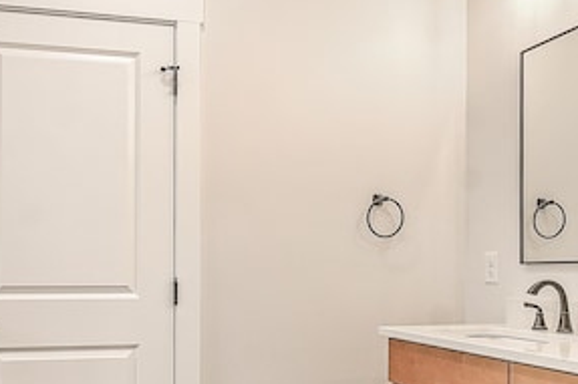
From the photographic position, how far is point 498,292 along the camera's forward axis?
282cm

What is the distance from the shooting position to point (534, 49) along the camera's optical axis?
2.72 m

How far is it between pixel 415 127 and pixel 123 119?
1.24 m

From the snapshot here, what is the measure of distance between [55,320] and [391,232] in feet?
4.69

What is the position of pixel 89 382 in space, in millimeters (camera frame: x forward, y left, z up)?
(2377, 746, -715)

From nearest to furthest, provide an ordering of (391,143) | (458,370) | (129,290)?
1. (458,370)
2. (129,290)
3. (391,143)

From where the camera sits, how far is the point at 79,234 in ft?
7.95

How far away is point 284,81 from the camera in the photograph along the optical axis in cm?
280

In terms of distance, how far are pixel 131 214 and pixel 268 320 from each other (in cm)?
69

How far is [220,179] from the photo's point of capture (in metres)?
2.65

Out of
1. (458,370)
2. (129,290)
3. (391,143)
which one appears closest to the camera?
(458,370)

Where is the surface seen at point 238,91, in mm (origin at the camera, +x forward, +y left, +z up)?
(2720, 208, 390)

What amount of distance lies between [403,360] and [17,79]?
5.62 ft

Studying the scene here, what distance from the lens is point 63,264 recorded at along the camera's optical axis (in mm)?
2392

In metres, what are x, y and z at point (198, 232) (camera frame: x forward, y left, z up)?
(2.57, 0.35, -0.16)

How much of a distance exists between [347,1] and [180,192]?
1.08m

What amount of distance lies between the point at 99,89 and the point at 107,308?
83cm

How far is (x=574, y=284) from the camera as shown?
2.47 m

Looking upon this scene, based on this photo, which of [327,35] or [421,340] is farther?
[327,35]

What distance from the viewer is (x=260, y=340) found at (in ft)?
8.68

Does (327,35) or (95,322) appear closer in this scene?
(95,322)

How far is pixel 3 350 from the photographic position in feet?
7.48

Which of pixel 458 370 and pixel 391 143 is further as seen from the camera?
pixel 391 143
